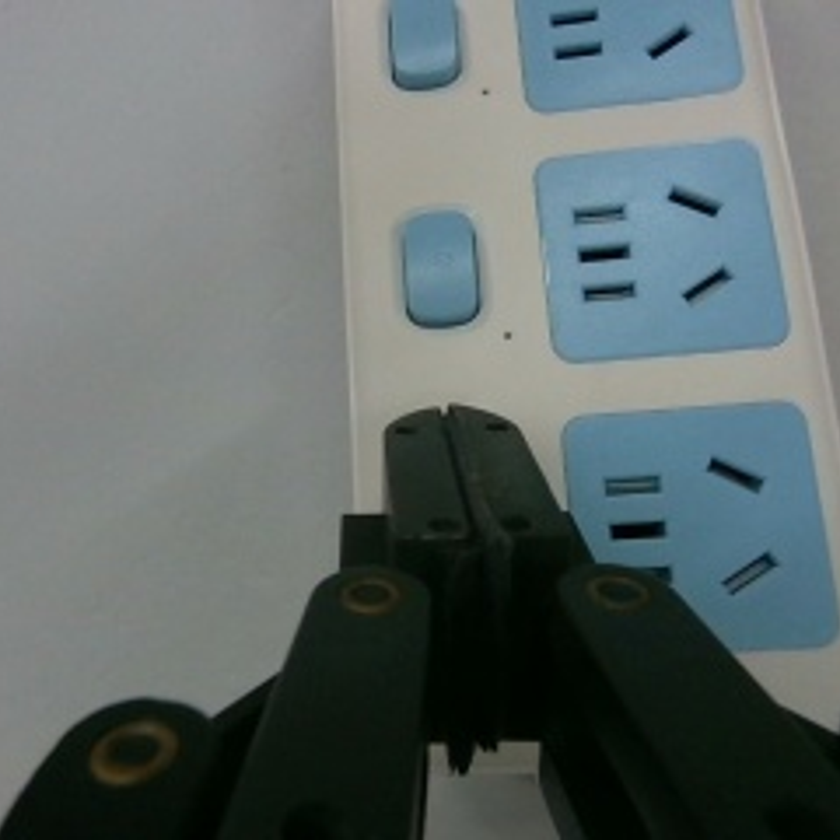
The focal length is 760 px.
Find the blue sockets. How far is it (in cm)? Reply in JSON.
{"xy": [659, 250], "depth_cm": 11.6}
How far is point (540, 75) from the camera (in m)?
0.126
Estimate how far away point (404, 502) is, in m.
0.081
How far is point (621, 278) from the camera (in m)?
0.116
